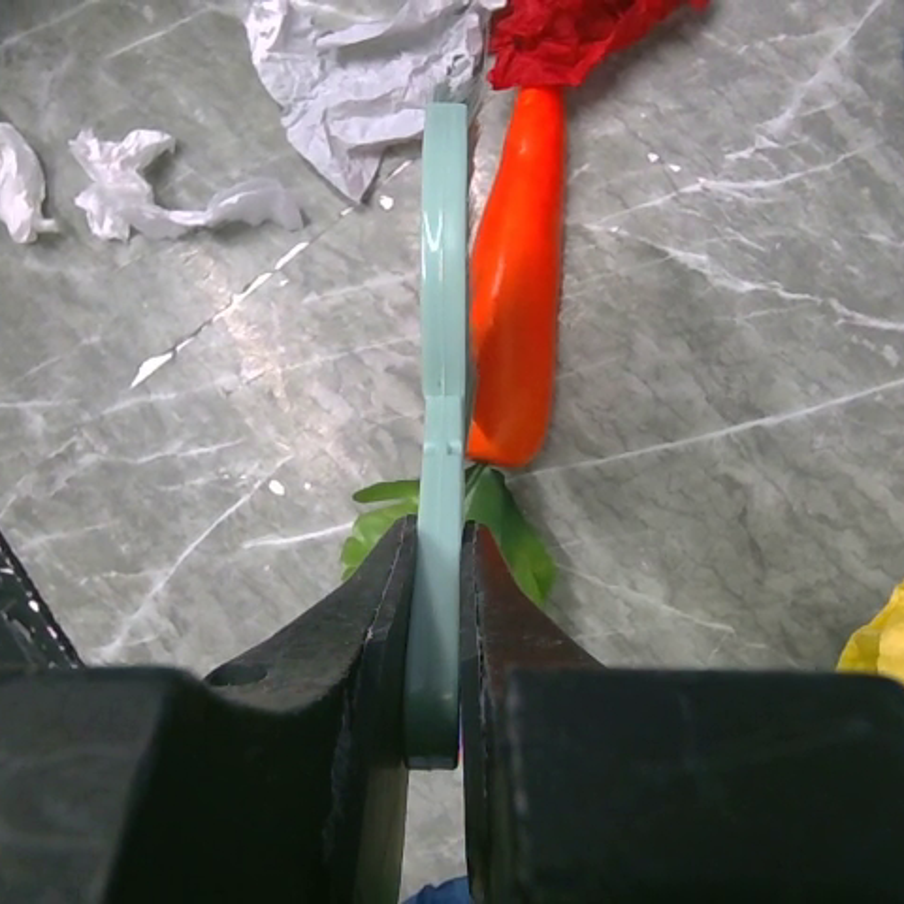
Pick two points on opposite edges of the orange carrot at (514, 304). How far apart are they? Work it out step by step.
Physical span ≈ 16.0 cm
Edge pixels: (508, 466), (523, 89)
Span in pixels = √((523 - 508)² + (466 - 89)²) = 377 px
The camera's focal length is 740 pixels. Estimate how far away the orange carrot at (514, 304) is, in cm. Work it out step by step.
Depth = focal length · physical span / span in pixels = 740 · 16.0 / 377 = 31.4 cm
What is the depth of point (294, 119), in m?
0.337
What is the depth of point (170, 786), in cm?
3.3
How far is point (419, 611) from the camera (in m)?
0.118
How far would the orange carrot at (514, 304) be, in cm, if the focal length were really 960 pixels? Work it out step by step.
Depth = focal length · physical span / span in pixels = 960 · 16.0 / 377 = 40.7 cm
